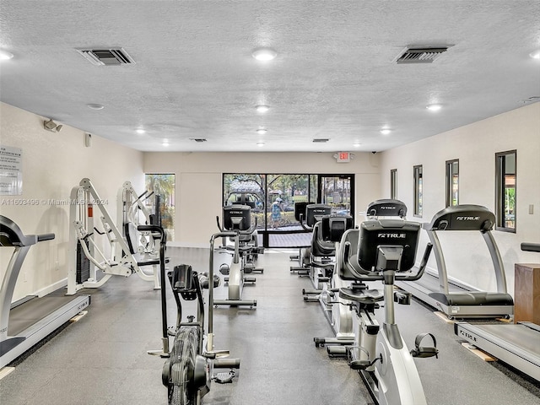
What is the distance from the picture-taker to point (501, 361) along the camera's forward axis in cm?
331

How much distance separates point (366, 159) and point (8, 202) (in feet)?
25.6

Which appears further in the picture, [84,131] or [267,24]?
[84,131]

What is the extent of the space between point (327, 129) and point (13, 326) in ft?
16.2

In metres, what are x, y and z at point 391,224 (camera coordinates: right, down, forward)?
(0.77, 0.14, 2.34)

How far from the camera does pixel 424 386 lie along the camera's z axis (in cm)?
290

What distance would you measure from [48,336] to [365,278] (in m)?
3.33

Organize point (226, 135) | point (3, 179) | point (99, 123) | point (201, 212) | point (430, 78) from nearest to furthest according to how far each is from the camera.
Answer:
1. point (430, 78)
2. point (3, 179)
3. point (99, 123)
4. point (226, 135)
5. point (201, 212)

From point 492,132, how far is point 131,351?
5.23m

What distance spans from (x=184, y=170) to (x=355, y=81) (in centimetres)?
704

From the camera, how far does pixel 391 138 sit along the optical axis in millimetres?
7145

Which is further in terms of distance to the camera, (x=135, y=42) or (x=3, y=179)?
(x=3, y=179)

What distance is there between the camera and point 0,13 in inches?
83.1

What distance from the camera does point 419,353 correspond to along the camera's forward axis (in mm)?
2455

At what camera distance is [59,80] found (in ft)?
11.2

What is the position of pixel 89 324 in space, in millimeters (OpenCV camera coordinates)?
(-2059, 1394, 4199)

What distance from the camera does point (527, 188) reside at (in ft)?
14.3

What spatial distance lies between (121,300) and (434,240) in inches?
167

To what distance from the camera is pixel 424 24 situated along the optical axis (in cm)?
225

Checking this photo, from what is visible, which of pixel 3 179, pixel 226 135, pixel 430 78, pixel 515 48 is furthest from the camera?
pixel 226 135

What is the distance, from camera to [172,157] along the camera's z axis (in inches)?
385

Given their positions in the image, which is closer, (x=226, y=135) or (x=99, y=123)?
(x=99, y=123)

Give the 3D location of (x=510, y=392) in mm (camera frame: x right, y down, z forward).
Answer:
(1831, 1451, 2803)
